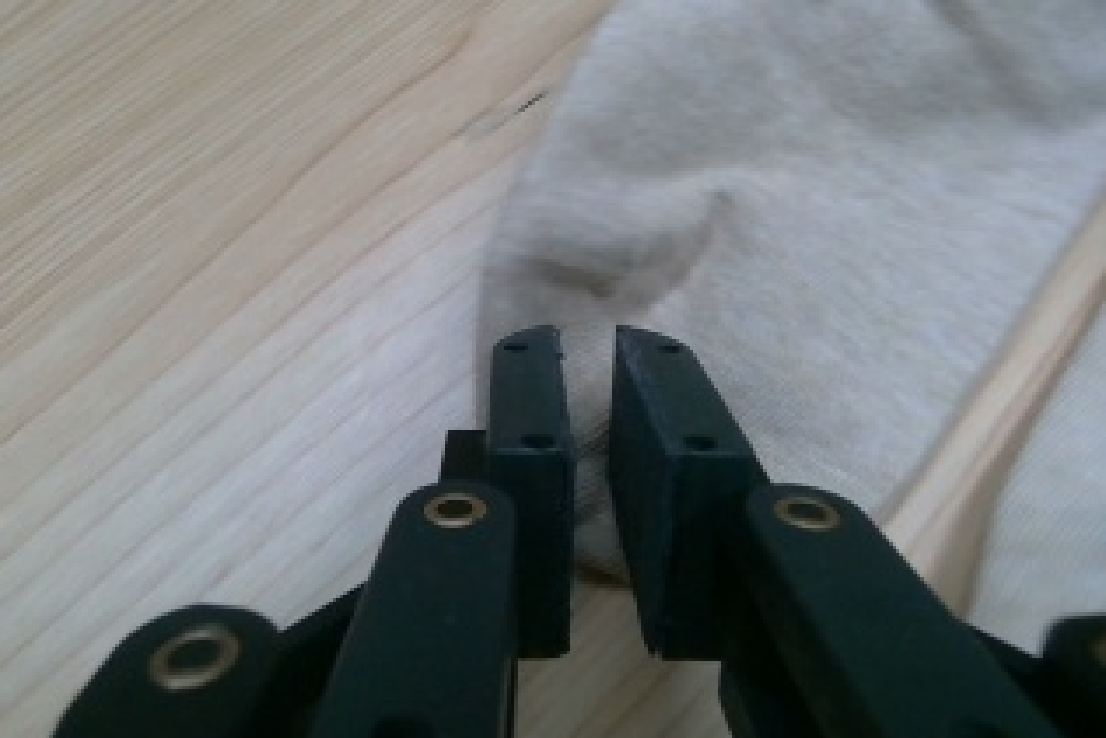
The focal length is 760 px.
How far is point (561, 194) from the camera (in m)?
0.11
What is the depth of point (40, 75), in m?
0.15
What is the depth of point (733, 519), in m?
0.07
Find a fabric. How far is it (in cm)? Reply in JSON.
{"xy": [852, 113], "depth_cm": 11.8}
